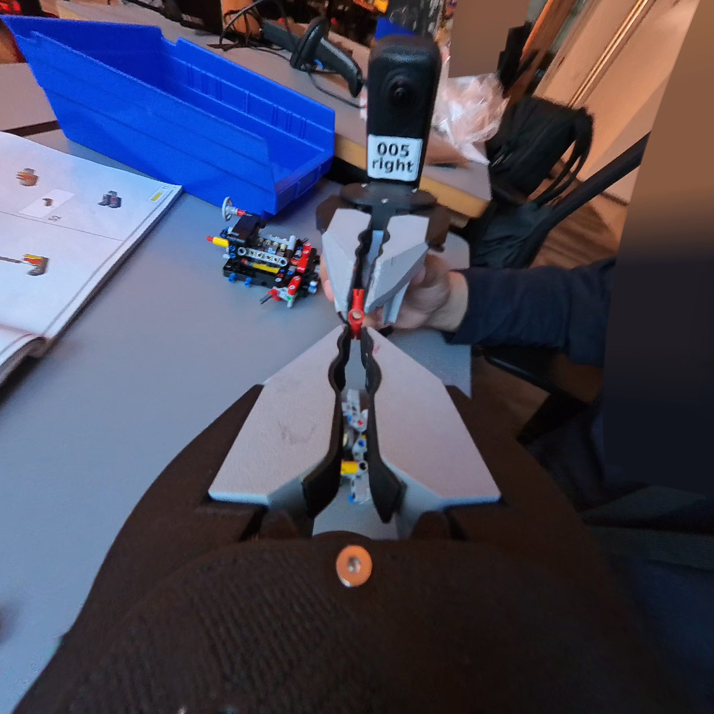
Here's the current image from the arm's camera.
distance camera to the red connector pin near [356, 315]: 14 cm.
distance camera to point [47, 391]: 20 cm.
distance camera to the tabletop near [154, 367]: 23 cm.
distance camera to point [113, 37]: 38 cm.
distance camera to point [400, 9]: 192 cm.
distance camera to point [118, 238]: 29 cm.
